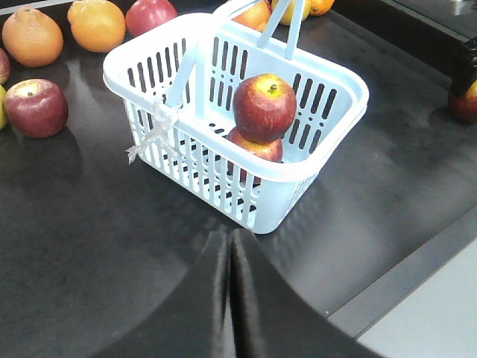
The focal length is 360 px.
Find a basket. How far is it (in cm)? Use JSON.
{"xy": [179, 72], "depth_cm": 32.6}
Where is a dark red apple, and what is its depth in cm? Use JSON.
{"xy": [264, 104], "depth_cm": 39.4}
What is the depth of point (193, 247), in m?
0.426
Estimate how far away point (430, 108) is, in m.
0.626
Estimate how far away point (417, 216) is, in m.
0.470
